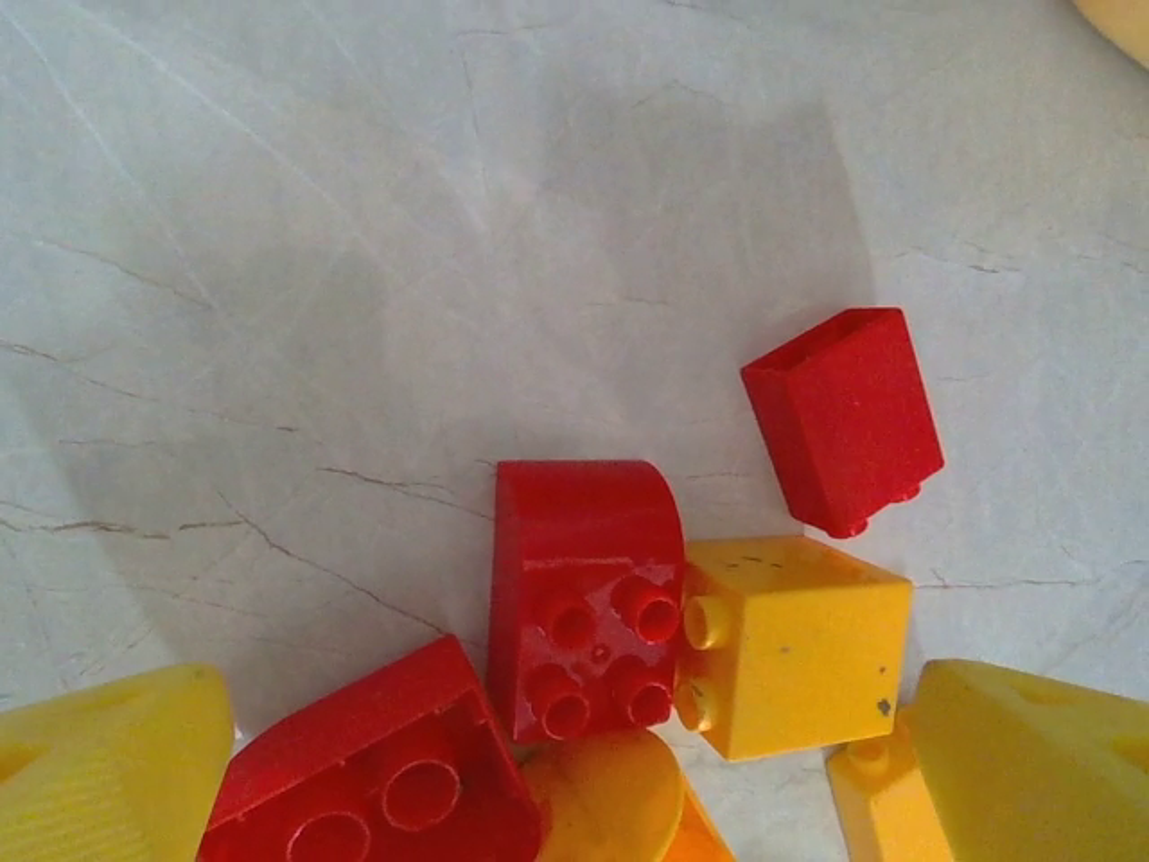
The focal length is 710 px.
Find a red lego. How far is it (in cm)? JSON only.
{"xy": [584, 602], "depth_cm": 11.9}
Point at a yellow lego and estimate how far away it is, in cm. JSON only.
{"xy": [790, 643], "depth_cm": 12.5}
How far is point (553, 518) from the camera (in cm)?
12.2
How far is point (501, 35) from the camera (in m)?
0.122
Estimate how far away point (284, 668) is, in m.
0.126
